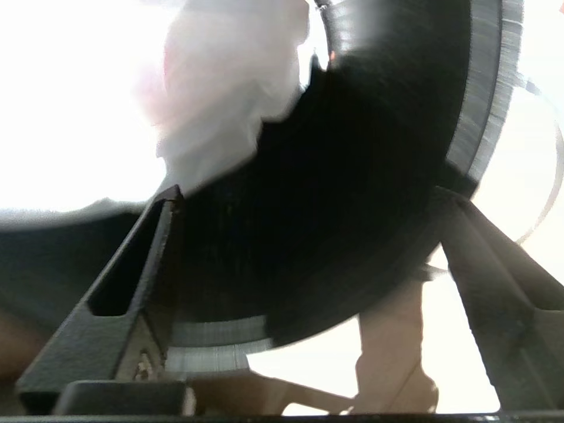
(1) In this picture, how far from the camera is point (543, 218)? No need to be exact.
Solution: Around 0.42 m.
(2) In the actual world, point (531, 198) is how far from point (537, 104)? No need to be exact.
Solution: Approximately 0.10 m.
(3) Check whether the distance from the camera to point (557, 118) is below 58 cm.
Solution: yes
